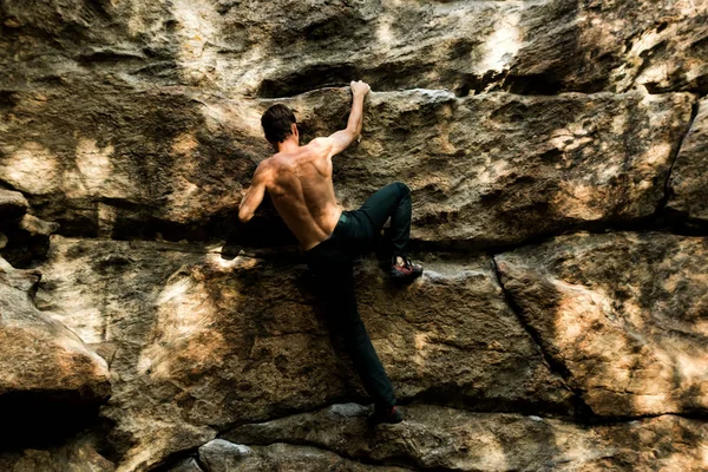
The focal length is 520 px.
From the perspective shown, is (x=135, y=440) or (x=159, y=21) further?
(x=159, y=21)

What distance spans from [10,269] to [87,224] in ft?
2.45

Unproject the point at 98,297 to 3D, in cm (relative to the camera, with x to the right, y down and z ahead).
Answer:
(-221, 54, 450)

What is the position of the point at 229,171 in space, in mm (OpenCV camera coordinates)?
(-1141, -589, 4777)

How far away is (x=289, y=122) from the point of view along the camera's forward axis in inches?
178

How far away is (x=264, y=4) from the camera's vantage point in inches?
221

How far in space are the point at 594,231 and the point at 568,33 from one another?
1.90 meters

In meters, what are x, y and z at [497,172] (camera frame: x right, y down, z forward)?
(1.33, -0.58, 4.82)

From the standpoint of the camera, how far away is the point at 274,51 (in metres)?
5.47

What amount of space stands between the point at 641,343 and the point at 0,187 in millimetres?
5565

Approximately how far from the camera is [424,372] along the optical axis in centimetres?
453

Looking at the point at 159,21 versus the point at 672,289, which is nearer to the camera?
the point at 672,289

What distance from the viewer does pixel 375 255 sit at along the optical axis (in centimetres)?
476

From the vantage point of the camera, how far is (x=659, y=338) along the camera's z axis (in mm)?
4371

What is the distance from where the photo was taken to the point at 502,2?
5.39 m

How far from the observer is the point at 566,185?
4.70 metres

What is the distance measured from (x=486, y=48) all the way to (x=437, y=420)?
358 centimetres

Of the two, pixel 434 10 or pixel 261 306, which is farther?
pixel 434 10

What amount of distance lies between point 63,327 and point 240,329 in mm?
1380

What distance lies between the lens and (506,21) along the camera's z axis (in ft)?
17.1

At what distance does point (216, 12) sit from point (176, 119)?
1.60m
